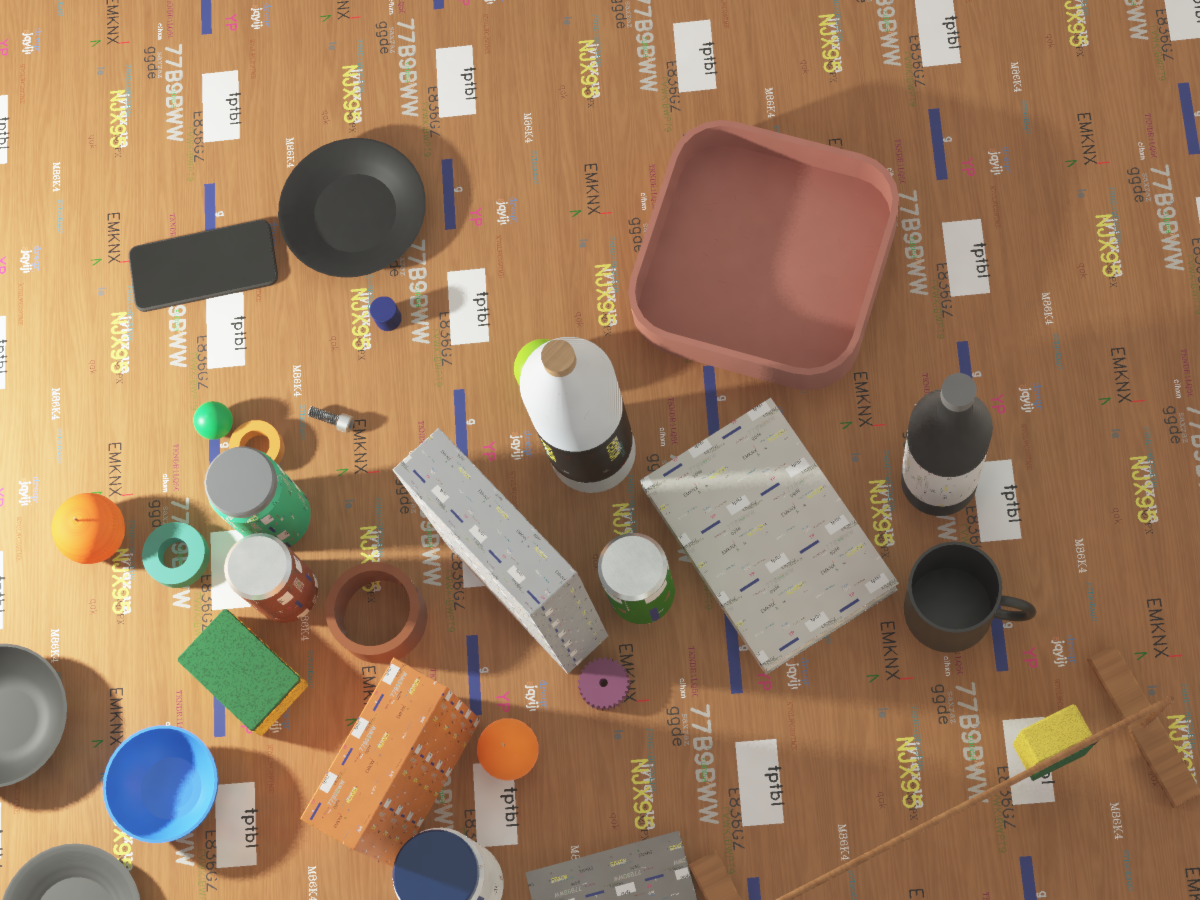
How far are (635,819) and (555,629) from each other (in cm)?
24.8

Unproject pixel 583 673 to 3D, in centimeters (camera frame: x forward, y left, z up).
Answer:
(208.6, 1.6, -22.0)

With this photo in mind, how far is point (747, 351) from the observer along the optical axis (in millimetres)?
2173

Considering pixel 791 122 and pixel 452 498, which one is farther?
pixel 791 122

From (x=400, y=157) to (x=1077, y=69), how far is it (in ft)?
2.355

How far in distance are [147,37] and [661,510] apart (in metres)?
0.796

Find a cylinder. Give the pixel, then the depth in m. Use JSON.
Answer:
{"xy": [385, 313], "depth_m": 2.193}

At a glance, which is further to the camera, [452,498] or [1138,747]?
[1138,747]

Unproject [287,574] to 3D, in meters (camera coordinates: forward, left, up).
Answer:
(2.034, 0.299, -0.119)

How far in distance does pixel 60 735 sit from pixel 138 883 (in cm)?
16.5

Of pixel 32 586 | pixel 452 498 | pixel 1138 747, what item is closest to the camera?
pixel 452 498

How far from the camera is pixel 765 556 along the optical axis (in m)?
2.084

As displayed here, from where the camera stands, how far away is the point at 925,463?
1951mm

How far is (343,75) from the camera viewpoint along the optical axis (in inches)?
90.77

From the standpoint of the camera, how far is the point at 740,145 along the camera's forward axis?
222.9 centimetres

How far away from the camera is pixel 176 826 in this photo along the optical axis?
2.088 meters

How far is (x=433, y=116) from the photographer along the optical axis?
2282mm

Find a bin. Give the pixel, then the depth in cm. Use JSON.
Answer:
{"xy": [764, 254], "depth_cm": 220.0}

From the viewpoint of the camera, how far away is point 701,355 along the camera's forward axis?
2152mm
